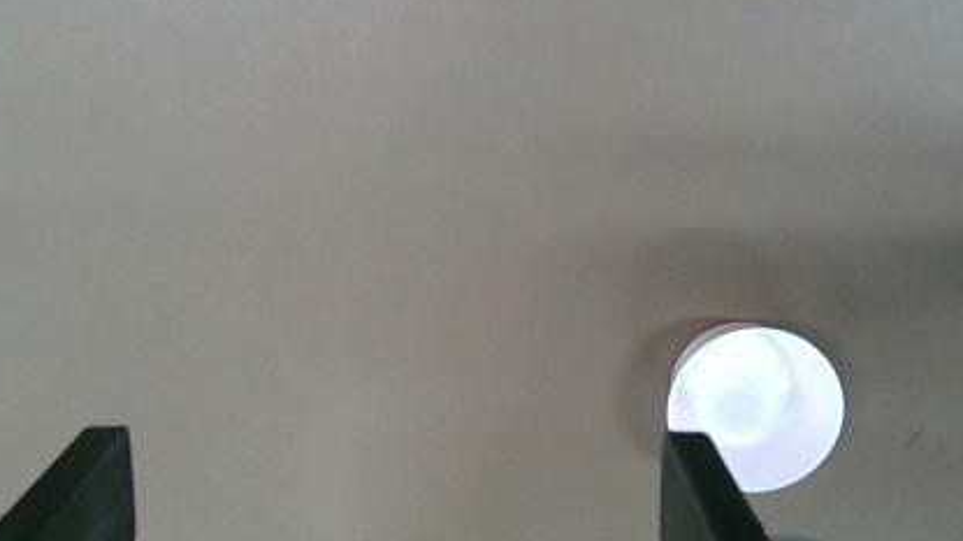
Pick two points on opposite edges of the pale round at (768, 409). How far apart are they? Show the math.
True size: about 12.5 cm
Endpoints: (688, 345), (826, 455)
Size in the image = sqrt((826 - 688)^2 + (455 - 345)^2) = 176 px
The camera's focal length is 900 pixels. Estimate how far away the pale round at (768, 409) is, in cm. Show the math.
Depth = focal length * true size / size in the image = 900 * 12.5 / 176 = 63.9 cm
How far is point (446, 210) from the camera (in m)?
0.643
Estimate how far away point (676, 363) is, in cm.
63.5
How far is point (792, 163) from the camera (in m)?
0.626
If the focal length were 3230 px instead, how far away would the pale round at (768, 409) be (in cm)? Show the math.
Depth = focal length * true size / size in the image = 3230 * 12.5 / 176 = 229.4 cm
